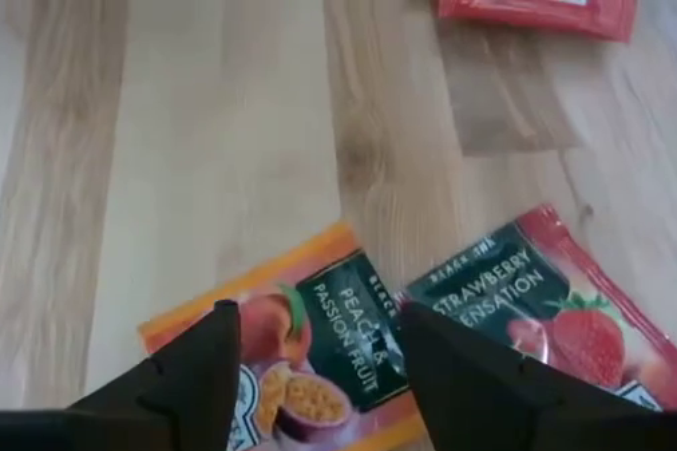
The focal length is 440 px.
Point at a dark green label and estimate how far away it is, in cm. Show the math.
Position in the image: (353, 355)
Edges: (320, 272), (387, 399)
Span in the image = √((387 - 320)² + (399 - 272)²) = 144 px
True span ≈ 4.2 cm
Distance from the camera = focal length × true span / span in the image = 440 × 4.2 / 144 = 12.8 cm
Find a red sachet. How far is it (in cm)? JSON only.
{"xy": [601, 19], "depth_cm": 14.8}
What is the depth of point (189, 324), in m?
0.14
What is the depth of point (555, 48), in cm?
16.0
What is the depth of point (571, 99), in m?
0.15
